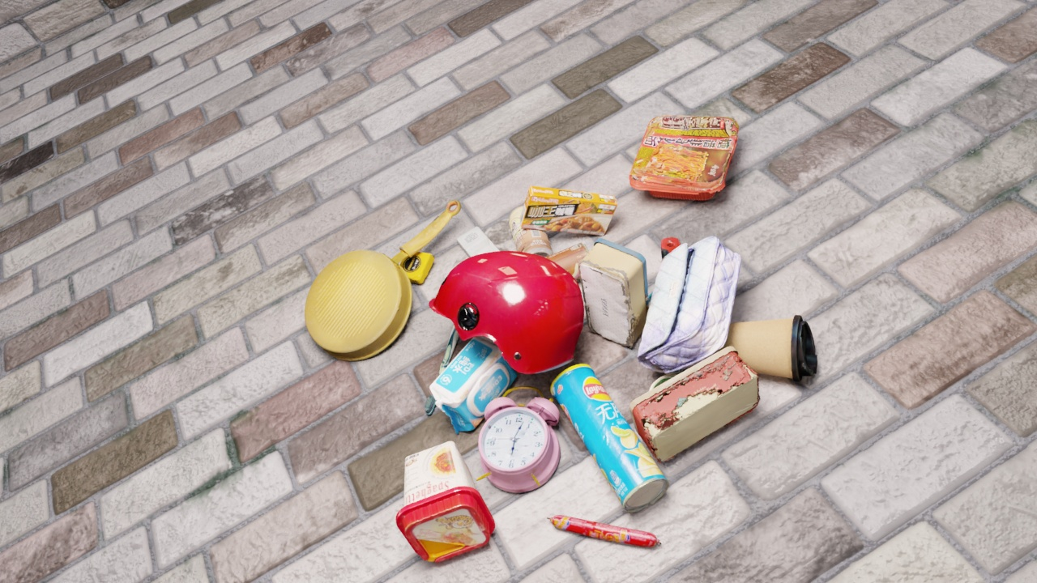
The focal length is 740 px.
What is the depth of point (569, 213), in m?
1.252
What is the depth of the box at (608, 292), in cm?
110.7
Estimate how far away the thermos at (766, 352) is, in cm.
105.1
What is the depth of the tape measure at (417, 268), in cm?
134.6
